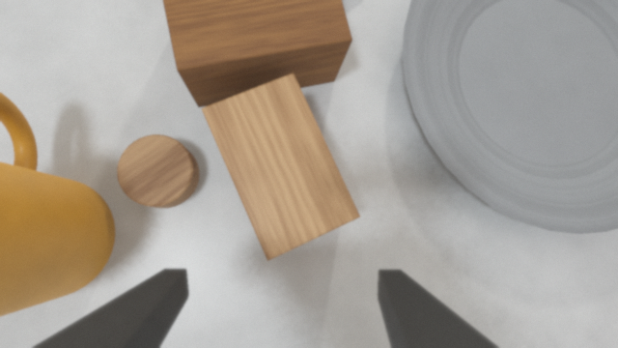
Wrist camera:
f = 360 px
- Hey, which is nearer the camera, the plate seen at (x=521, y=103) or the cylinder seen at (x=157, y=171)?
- The cylinder.
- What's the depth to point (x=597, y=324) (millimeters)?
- 236 mm.
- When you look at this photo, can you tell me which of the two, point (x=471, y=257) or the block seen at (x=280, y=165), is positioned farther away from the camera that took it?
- Point (x=471, y=257).
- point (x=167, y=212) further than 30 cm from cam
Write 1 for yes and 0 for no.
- 0
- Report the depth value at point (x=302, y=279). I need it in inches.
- 8.7 in.
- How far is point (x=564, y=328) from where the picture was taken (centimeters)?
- 23.3 cm.
